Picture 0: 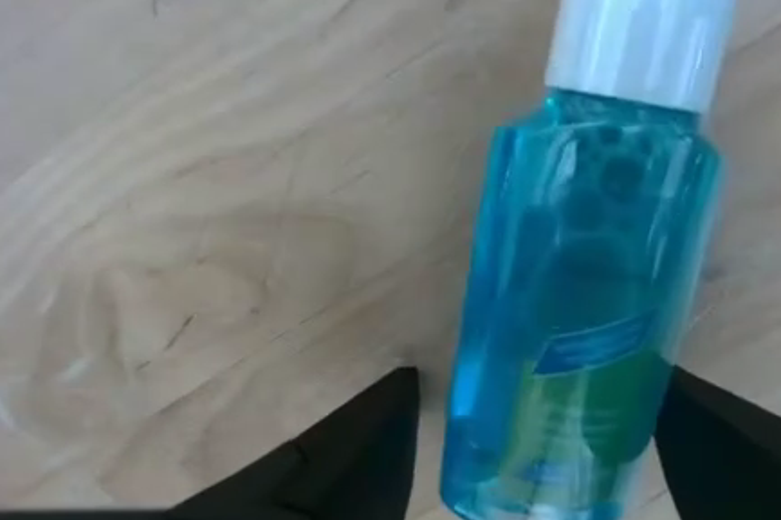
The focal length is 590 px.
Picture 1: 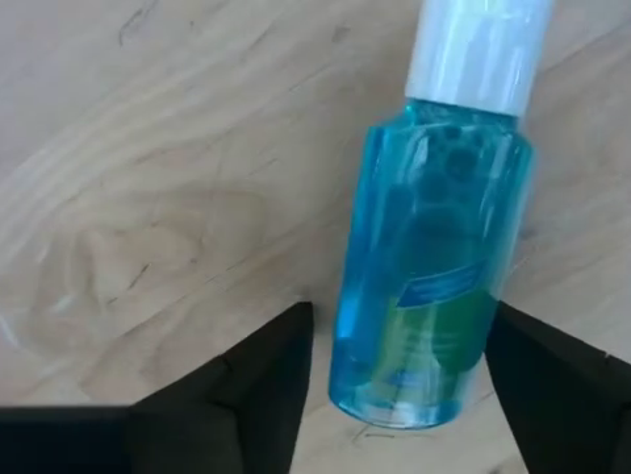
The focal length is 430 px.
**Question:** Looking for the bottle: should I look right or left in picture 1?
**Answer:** Right.

